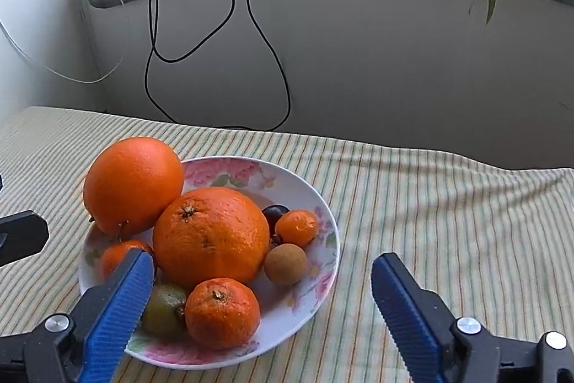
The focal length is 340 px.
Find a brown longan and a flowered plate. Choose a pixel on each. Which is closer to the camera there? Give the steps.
Brown longan: at (284, 265), depth ≈ 18.9 cm
Flowered plate: at (301, 314), depth ≈ 16.9 cm
Comparison: 16.9 < 18.9
Closer: flowered plate
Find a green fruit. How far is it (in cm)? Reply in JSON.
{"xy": [163, 306], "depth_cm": 16.8}
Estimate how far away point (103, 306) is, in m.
0.078
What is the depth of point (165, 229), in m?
0.192
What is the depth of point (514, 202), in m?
0.241
